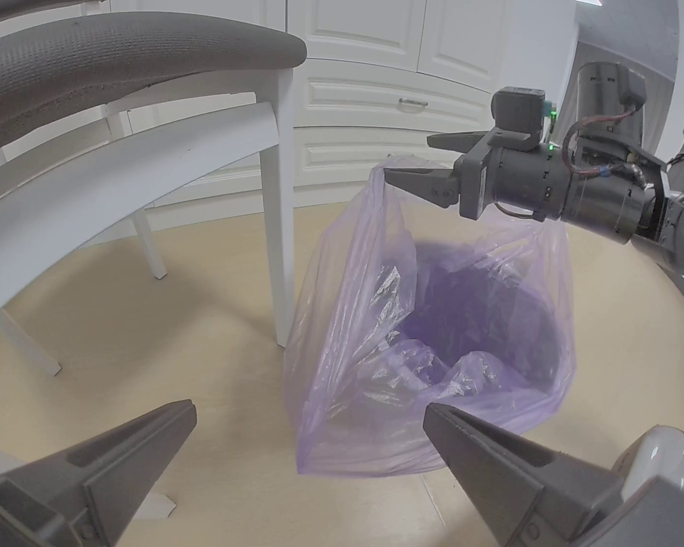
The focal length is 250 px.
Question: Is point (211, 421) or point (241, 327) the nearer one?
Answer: point (211, 421)

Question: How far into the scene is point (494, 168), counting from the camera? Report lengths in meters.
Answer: ~0.177 m

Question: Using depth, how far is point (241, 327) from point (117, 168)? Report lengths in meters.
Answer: ~0.413 m

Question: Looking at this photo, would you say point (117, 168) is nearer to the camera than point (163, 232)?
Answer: yes

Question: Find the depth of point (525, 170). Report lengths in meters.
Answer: ~0.163 m

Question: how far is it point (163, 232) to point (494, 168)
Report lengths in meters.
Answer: ~0.811 m

